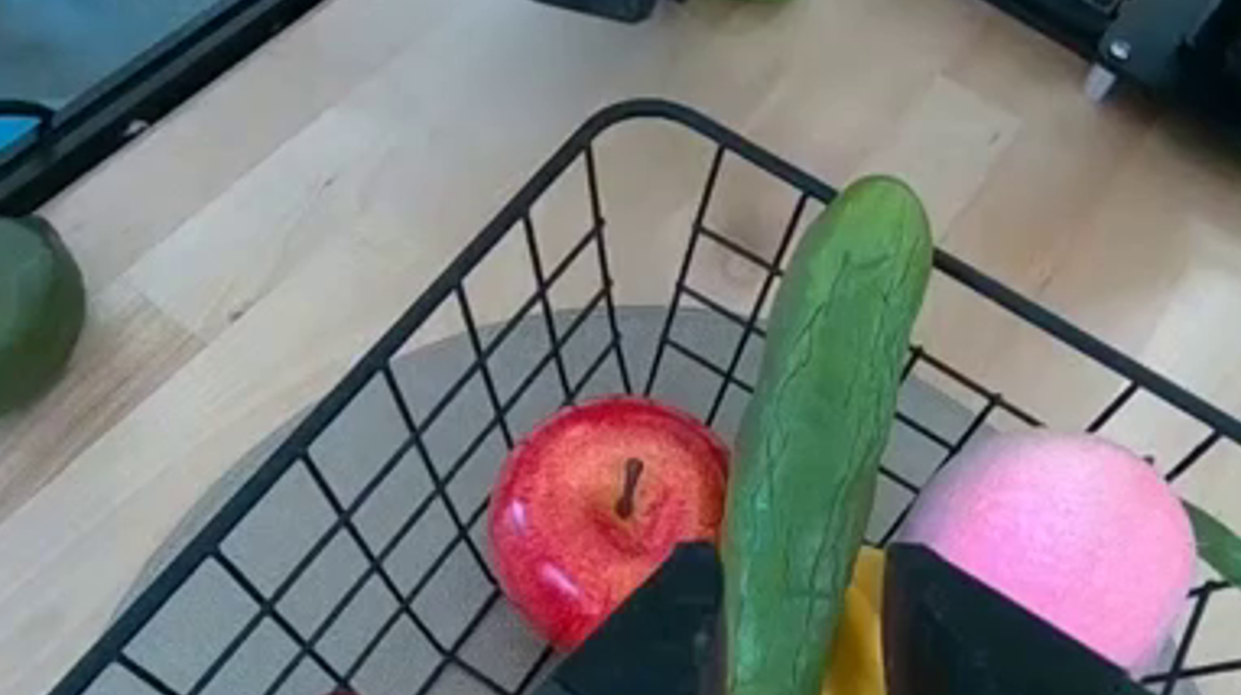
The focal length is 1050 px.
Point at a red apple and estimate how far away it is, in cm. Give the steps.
Pixel: (612, 479)
Endpoints: (502, 578), (700, 426)
Apparent size = √((700 - 502)² + (578 - 426)²) = 250 px
True size ≈ 7.3 cm
Depth = focal length × true size / apparent size = 1050 × 7.3 / 250 = 30.7 cm
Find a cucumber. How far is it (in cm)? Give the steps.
Pixel: (852, 293)
Endpoints: (735, 469), (868, 502)
Apparent size = √((868 - 735)² + (502 - 469)²) = 137 px
True size ≈ 3.5 cm
Depth = focal length × true size / apparent size = 1050 × 3.5 / 137 = 26.8 cm
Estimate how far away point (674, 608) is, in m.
0.093
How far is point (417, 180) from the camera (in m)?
0.433
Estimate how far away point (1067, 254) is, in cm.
45.4
